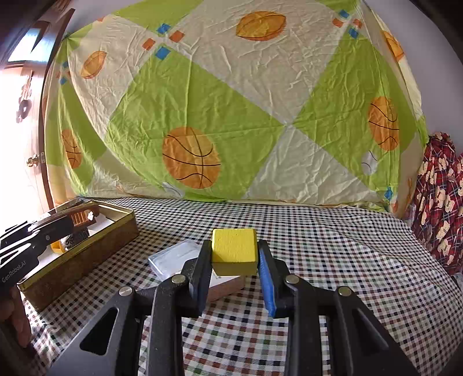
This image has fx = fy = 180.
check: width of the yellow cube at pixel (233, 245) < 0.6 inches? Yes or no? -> No
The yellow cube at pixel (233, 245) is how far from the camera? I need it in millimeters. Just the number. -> 107
